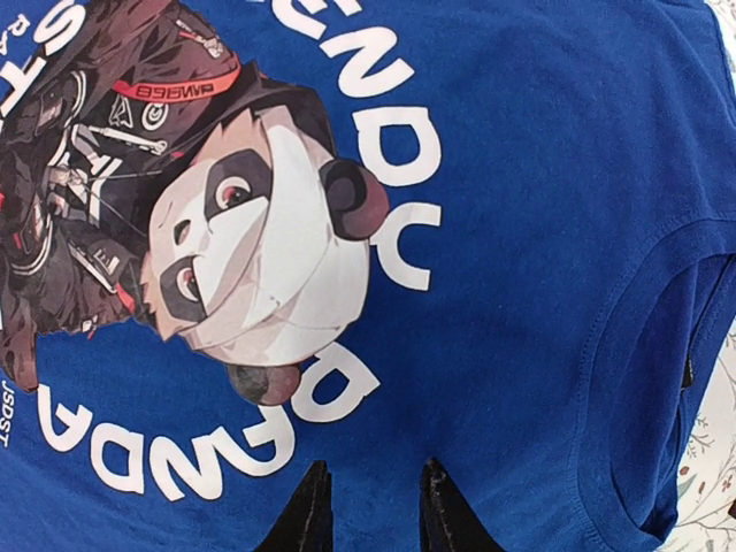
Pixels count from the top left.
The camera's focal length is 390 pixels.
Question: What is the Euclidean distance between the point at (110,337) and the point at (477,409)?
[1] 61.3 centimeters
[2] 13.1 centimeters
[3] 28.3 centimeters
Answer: 2

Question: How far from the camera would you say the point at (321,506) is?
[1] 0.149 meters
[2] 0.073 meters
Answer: 2

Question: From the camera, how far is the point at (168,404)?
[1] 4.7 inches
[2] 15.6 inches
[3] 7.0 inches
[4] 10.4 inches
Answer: 1

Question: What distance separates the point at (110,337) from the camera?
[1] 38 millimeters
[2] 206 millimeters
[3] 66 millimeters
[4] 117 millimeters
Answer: 4

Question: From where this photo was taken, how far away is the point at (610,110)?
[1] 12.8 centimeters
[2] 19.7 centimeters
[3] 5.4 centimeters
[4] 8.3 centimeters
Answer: 1

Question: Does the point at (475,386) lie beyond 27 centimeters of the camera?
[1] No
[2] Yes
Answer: 1

